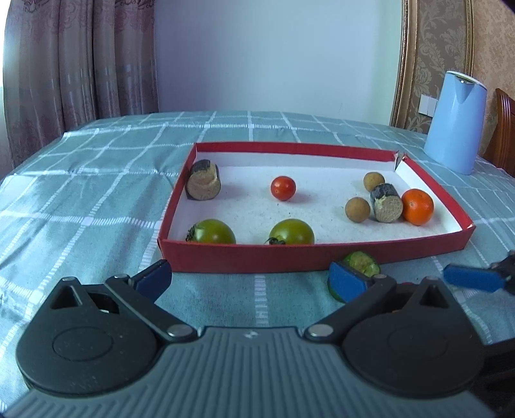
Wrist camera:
To grasp the small red tomato at (283, 187), the gripper must open about 26 millimeters.
Looking through the camera, the red-rimmed tray at (328, 174) is about 313 millimeters away.
The distance between the camera and the pale blue jug at (446, 145) comes out to 405 millimeters.
